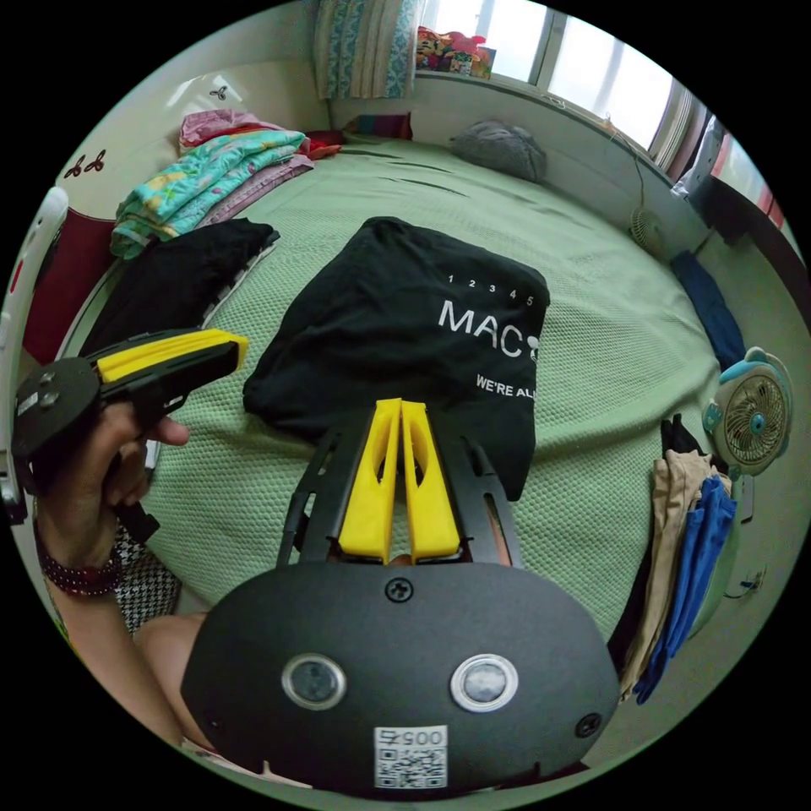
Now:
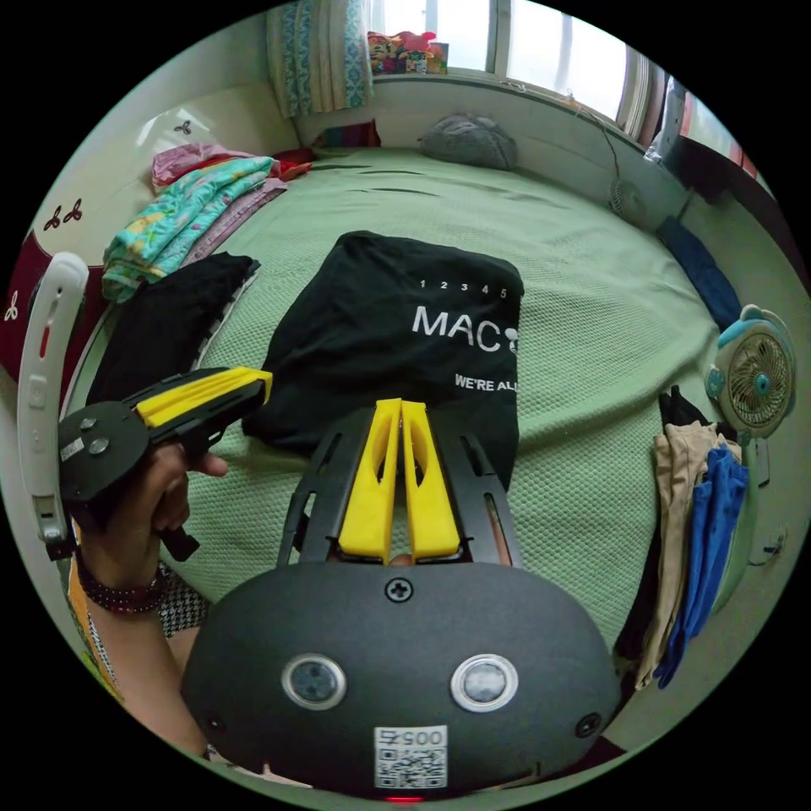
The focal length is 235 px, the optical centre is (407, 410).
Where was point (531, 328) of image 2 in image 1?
[551, 339]
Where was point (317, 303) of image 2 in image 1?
[339, 282]
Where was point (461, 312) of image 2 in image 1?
[488, 313]
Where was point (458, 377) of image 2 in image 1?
[479, 378]
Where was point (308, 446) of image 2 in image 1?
[315, 431]
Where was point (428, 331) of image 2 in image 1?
[454, 327]
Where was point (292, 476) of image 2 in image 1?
[292, 462]
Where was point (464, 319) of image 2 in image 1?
[490, 320]
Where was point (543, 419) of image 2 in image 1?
[557, 430]
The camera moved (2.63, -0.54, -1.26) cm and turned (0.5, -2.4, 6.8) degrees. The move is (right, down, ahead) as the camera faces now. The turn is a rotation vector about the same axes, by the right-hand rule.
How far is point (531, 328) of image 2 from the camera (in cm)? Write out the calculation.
In image 1: (551, 339)
Lens distortion: too large to triangulate
Depth by eye ≈ 28.8 cm
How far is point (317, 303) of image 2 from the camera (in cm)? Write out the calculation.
In image 1: (339, 282)
Lens distortion: too large to triangulate
Depth by eye ≈ 26.7 cm
